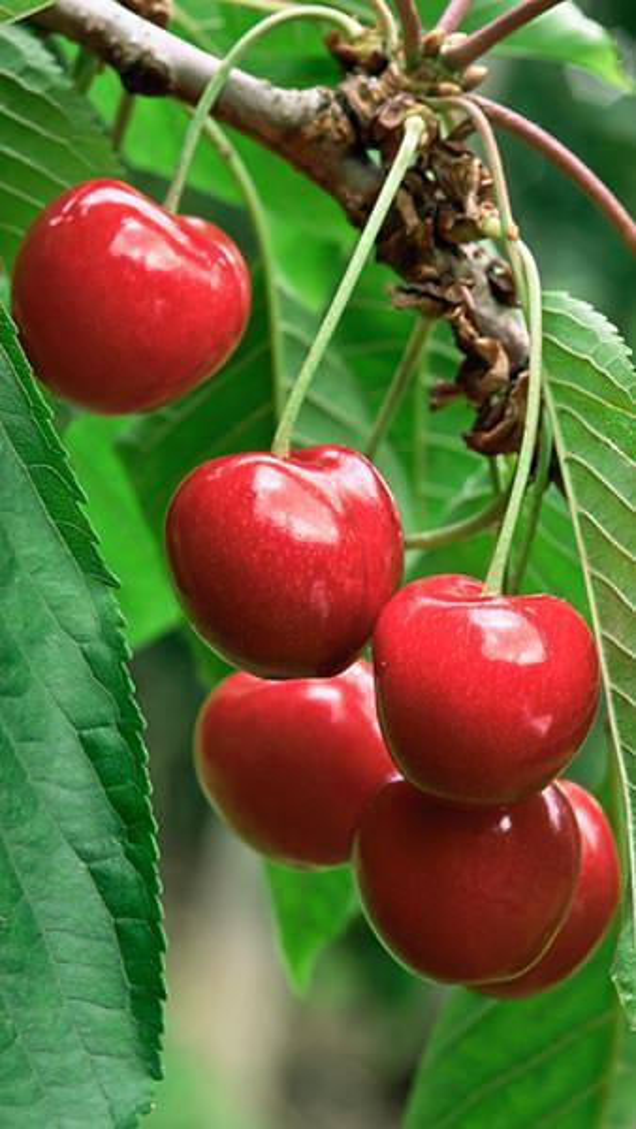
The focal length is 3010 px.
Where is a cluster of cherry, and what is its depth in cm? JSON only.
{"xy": [313, 621], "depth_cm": 29.5}
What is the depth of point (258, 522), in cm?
29.4
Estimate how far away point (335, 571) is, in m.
0.295
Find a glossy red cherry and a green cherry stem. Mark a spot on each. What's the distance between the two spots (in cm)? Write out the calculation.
Glossy red cherry: pixel (127, 298), depth ~ 31.1 cm
Green cherry stem: pixel (529, 428), depth ~ 31.2 cm
Gap across the image ~ 4.4 cm
Depth gap = 31.2 - 31.1 = 0.1 cm
Straight-line distance = sqrt(gap across the image**2 + depth gap**2) = sqrt(4.4**2 + 0.1**2) = 4.4 cm
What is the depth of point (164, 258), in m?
0.314
